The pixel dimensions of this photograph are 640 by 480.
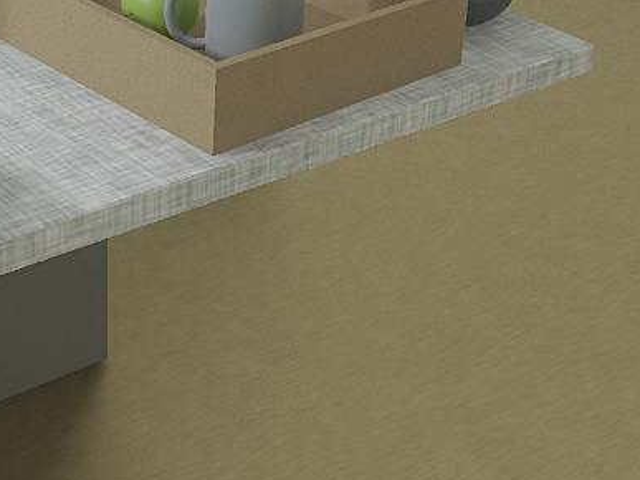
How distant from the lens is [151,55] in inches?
47.46

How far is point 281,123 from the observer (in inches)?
48.56

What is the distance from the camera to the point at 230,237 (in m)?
2.734

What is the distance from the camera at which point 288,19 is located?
4.183ft

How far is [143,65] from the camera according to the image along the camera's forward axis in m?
1.218

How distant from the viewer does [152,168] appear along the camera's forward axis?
1.167 meters

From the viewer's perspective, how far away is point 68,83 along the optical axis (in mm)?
1291

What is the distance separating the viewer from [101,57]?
1.256 m

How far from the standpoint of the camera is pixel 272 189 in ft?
9.522
